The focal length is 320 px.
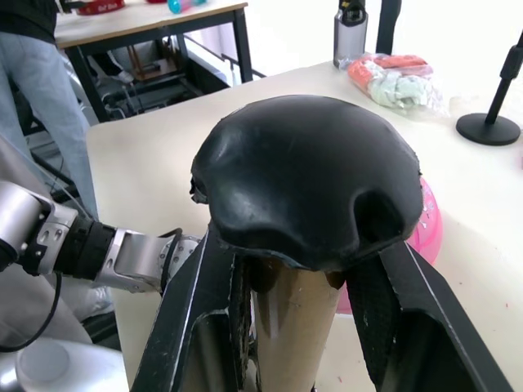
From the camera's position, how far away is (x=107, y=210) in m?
0.519

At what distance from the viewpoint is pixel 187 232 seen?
463mm

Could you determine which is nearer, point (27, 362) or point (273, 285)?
point (273, 285)

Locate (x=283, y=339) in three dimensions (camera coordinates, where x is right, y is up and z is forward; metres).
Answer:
(0.007, -0.044, 0.095)

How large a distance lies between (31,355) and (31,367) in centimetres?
1.4

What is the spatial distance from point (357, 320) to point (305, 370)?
39 mm

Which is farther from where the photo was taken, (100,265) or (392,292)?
(100,265)

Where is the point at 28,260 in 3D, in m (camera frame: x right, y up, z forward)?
(-0.210, -0.060, 0.288)

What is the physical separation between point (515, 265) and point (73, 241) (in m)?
0.488

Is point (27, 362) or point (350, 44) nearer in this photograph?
point (27, 362)

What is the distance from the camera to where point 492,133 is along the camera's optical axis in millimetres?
556

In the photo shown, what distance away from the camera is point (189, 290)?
2.49 inches

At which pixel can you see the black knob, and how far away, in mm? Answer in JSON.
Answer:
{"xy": [306, 175], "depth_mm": 57}

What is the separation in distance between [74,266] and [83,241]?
2.5cm

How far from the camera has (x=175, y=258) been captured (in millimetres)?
322

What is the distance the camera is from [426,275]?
2.61 inches

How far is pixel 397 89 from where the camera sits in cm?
63.9

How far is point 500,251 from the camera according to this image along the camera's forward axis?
0.387 meters
